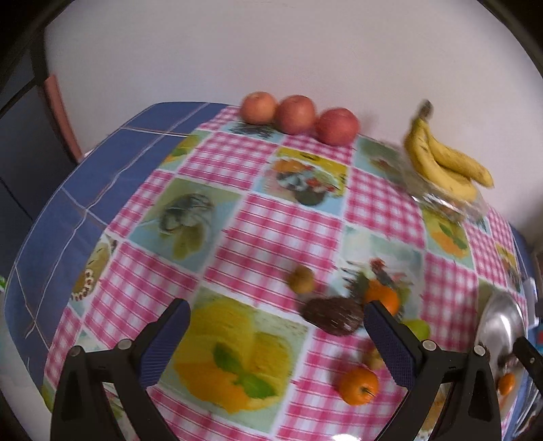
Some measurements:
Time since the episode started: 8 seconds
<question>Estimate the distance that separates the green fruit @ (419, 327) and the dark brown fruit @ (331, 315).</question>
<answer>3.6 inches</answer>
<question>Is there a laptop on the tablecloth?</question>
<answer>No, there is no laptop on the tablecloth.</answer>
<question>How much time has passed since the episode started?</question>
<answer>8 seconds have passed since the episode started.</answer>
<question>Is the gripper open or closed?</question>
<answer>The gripper is open.</answer>
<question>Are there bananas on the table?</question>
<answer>Yes, there are bananas on the table.</answer>
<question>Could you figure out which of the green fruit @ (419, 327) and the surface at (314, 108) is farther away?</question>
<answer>The surface at (314, 108)</answer>
